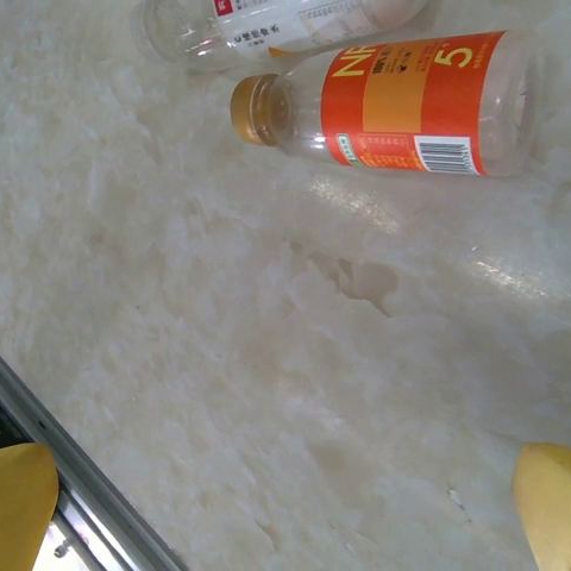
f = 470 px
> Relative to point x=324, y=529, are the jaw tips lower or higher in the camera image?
Higher.
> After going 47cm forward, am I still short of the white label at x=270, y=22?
No.
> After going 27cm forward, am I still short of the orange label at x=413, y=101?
No.
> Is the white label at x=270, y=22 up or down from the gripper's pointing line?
Up.
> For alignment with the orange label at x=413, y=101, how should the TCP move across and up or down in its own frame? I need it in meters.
0.055m to the right, 0.059m up.
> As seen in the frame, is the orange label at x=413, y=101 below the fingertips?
No.
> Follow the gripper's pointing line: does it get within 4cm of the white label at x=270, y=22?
No.
